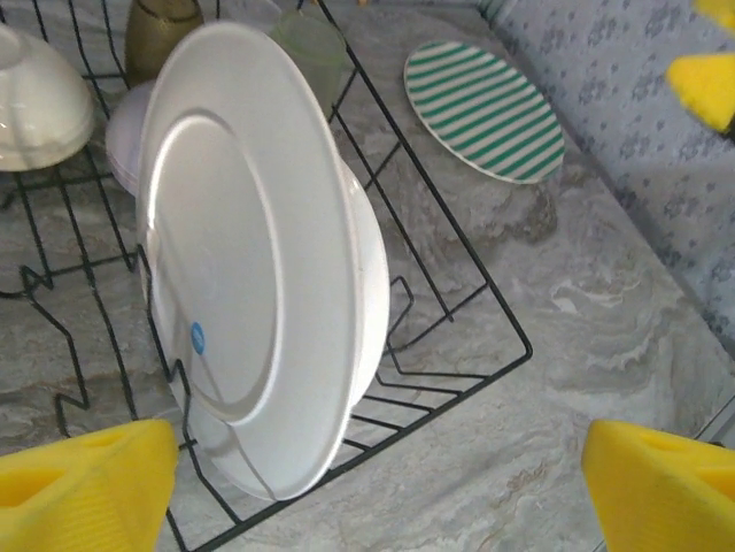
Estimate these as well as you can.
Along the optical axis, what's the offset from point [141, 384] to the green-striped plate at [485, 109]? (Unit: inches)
12.1
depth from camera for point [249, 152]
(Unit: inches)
7.7
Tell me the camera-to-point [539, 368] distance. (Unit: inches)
18.7
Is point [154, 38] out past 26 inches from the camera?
Nope
